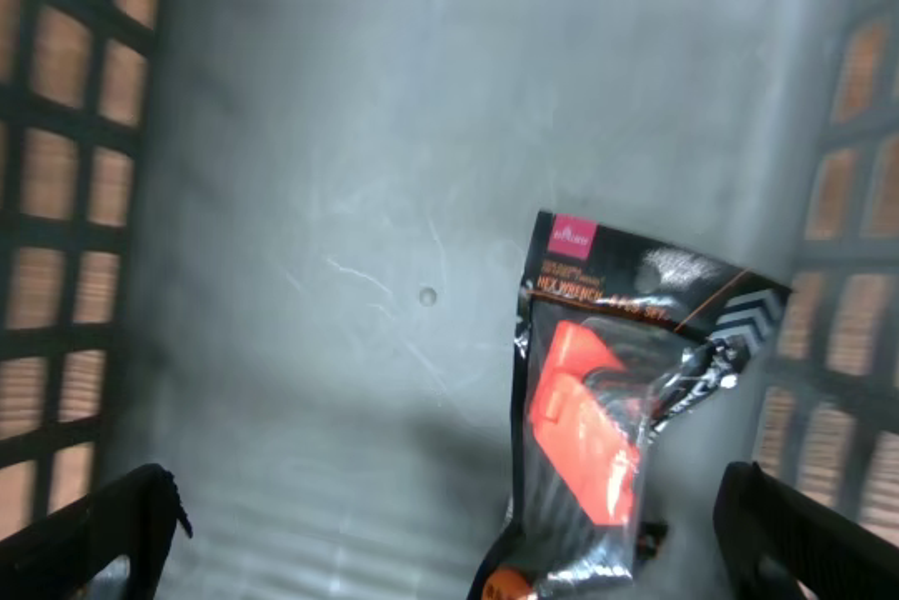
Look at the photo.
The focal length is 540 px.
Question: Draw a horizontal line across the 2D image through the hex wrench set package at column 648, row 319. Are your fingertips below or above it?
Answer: Below.

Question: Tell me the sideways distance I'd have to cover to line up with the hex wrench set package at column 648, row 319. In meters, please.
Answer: Right 0.068 meters.

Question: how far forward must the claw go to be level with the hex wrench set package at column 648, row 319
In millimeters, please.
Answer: 88 millimeters.

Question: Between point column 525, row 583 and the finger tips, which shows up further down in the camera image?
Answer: Point column 525, row 583.

